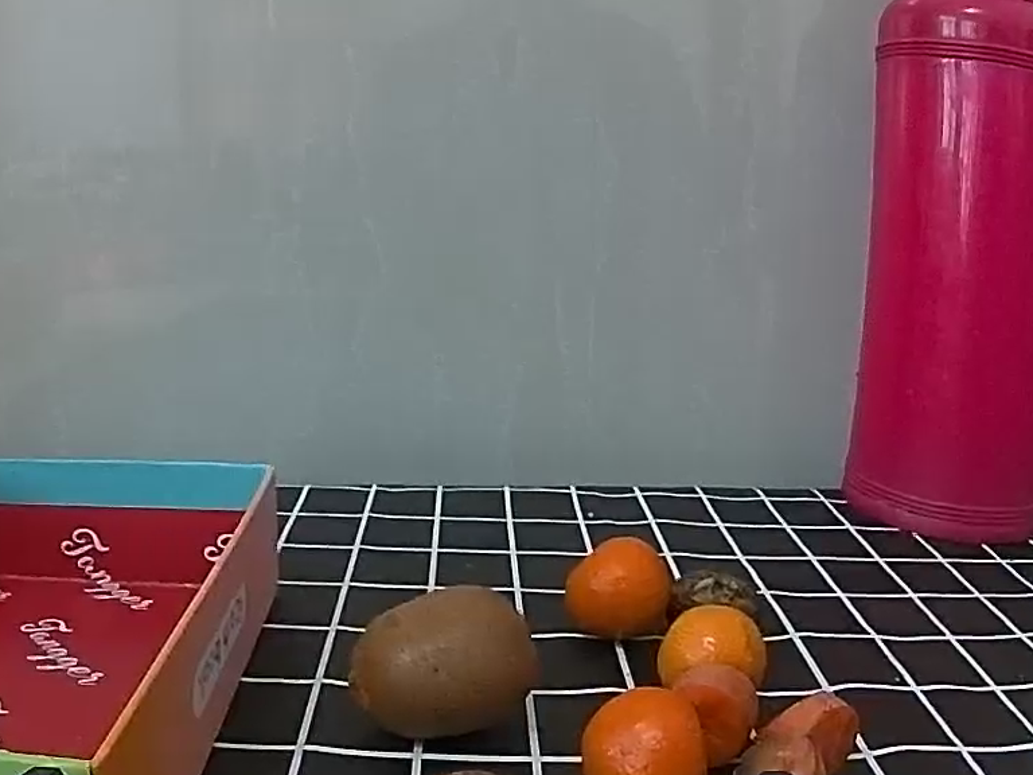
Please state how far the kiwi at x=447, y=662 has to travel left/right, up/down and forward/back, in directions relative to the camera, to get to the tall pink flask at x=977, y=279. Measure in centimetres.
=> right 31 centimeters / up 19 centimeters / forward 16 centimeters
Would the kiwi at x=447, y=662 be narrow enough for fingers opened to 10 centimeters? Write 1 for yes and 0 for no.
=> 1
